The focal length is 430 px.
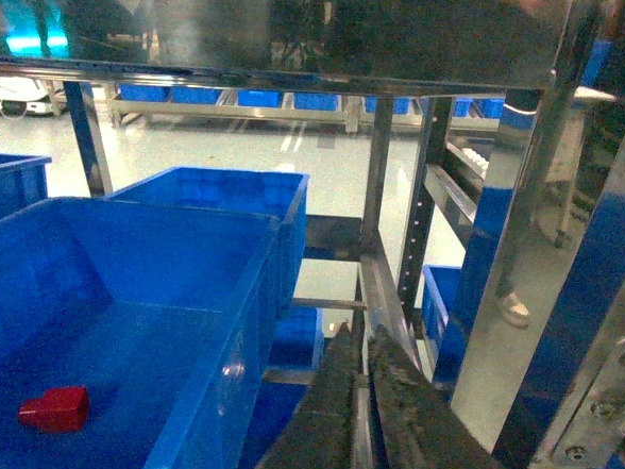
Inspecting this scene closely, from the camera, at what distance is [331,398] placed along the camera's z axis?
0.239 ft

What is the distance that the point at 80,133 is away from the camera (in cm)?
97.0

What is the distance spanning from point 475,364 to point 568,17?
16.8 centimetres

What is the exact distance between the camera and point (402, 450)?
73 mm

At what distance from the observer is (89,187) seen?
1033 millimetres

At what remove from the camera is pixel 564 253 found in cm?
18.8

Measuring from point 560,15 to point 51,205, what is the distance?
628 millimetres

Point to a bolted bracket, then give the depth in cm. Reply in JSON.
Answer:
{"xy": [613, 390], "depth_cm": 26.3}

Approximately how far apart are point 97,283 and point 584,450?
629 mm

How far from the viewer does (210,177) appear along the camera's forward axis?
1.040 metres

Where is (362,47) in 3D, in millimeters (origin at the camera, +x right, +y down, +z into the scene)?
(17, -62, 141)

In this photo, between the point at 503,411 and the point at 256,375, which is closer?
the point at 503,411

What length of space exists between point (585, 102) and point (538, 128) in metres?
0.017

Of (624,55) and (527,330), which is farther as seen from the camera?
(527,330)

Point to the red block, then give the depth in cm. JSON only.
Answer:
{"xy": [55, 408], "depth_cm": 42.7}

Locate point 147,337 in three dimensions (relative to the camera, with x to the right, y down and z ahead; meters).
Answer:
(-0.225, 0.141, 0.584)

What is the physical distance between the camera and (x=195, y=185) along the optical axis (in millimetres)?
1045

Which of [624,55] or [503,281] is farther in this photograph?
[503,281]

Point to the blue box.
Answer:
(136, 263)

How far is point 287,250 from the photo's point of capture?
0.643 m
